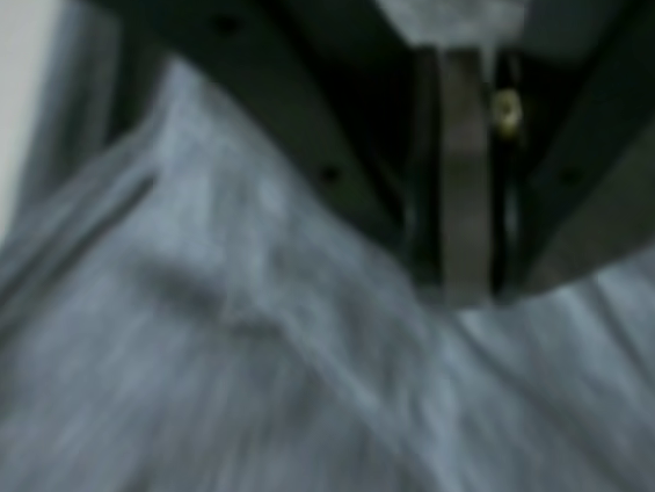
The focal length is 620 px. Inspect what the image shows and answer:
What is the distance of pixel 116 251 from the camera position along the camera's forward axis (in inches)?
6.84

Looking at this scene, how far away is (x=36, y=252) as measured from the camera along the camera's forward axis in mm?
180

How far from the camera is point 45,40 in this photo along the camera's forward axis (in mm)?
197

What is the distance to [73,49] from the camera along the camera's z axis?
0.192 metres

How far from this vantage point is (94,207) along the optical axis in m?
0.178

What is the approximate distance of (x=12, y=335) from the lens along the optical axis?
18.0 centimetres

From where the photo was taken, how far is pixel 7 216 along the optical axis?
0.188 meters
